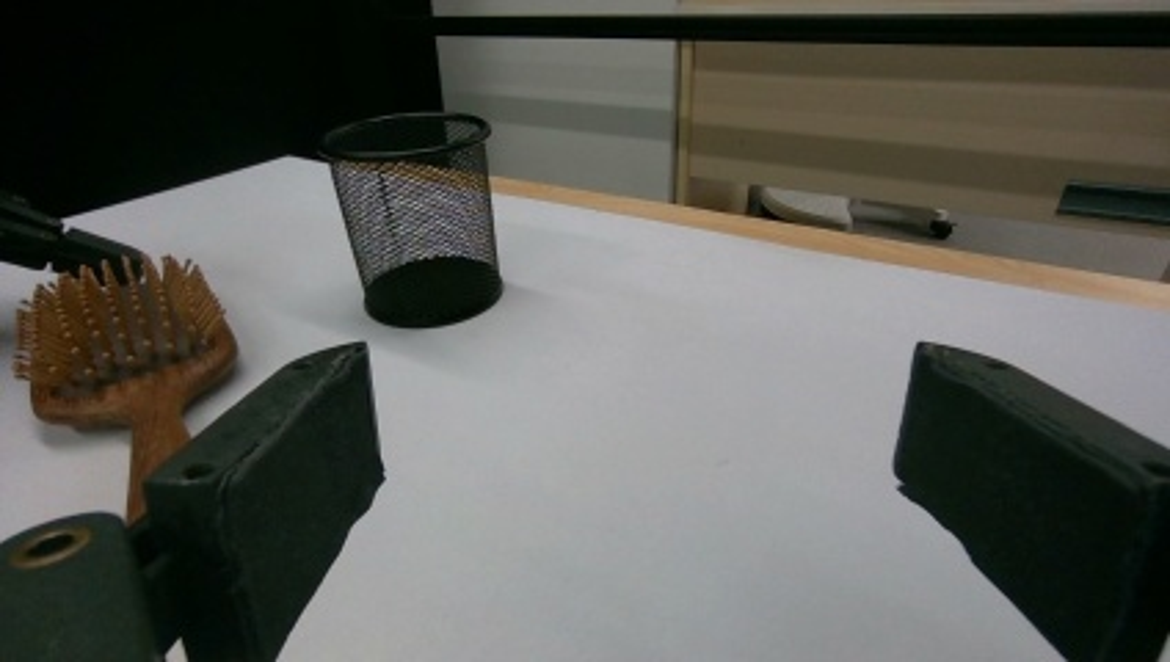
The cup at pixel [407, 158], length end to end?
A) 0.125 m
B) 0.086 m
A)
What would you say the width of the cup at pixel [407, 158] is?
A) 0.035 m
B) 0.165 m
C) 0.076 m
C)
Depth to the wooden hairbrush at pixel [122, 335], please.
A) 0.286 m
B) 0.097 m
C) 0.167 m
A)
